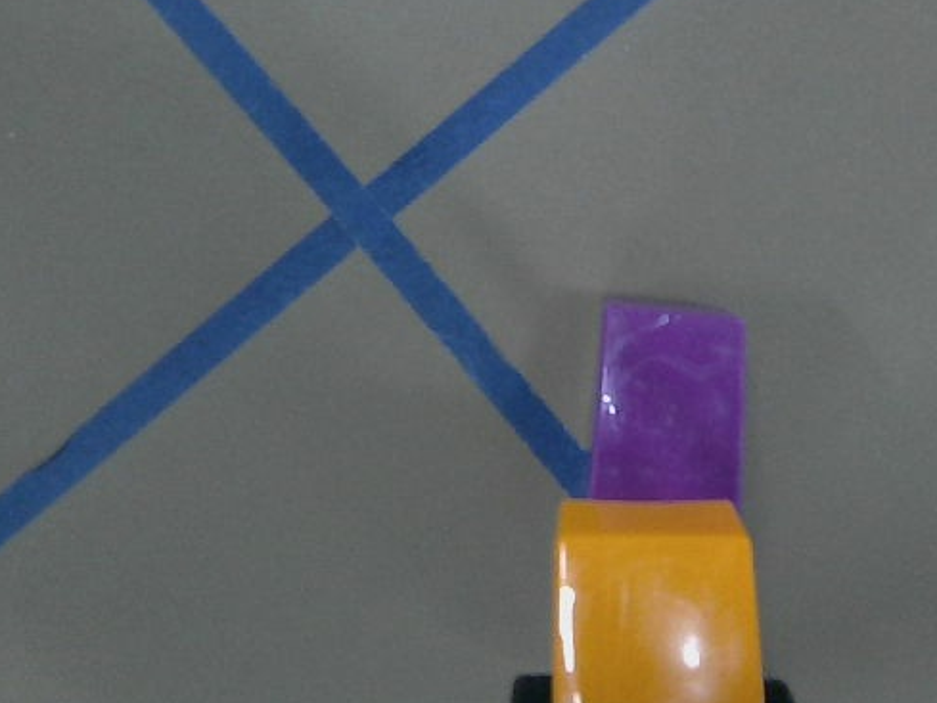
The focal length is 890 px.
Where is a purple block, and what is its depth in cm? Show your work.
Position in the image: (669, 405)
Endpoints: (596, 399), (743, 408)
Size in pixels = sqrt((743 - 596)^2 + (408 - 399)^2) = 147 px
True size: about 3.2 cm
Depth = focal length * true size / size in pixels = 890 * 3.2 / 147 = 19.4 cm
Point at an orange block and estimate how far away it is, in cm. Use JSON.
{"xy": [654, 594], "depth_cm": 13.9}
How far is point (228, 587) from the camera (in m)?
0.21
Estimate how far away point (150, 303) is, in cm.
21.1
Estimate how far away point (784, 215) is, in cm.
21.0
